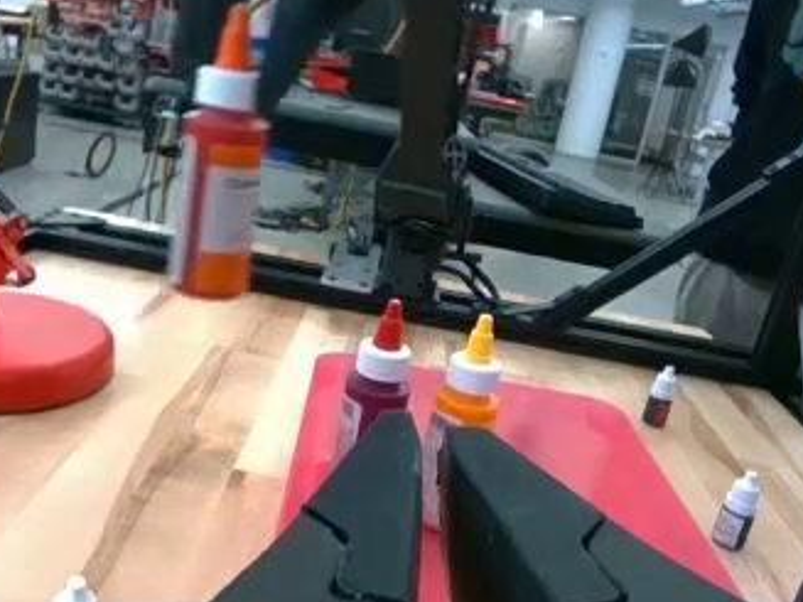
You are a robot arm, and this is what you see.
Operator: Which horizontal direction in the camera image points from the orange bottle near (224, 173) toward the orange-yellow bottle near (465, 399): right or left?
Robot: right
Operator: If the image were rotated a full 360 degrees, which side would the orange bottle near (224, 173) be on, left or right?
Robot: left
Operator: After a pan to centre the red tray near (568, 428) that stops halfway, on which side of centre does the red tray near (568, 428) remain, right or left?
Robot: right
